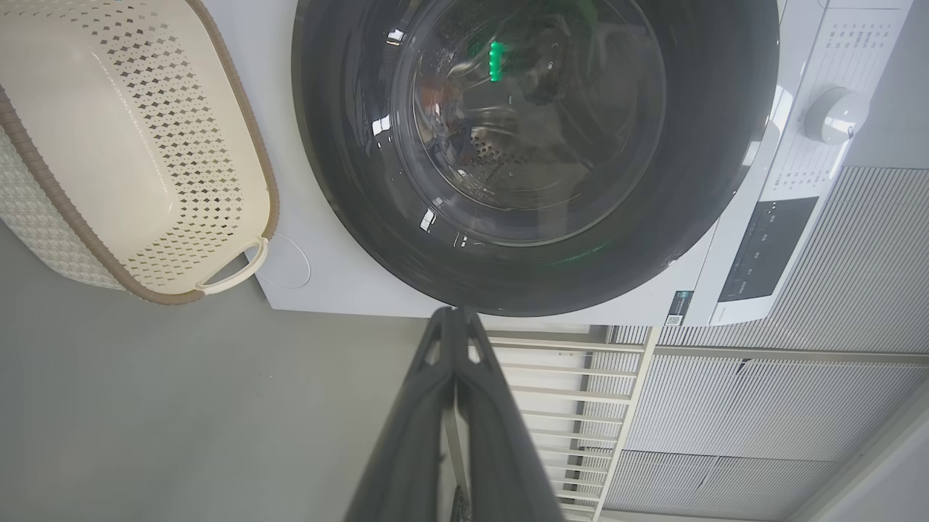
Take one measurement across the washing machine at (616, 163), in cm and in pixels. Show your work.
Actual size ≈ 65.9 cm
Opposite edges: (273, 163), (840, 163)
Size in the image = 840 - 273 = 567 px
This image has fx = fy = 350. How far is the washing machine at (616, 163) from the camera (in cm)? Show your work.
Depth = focal length × actual size / size in the image = 350 × 65.9 / 567 = 40.7 cm
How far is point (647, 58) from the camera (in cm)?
33.9
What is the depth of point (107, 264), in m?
0.258
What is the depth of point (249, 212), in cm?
44.4
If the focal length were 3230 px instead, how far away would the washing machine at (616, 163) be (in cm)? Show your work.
Depth = focal length × actual size / size in the image = 3230 × 65.9 / 567 = 375.4 cm
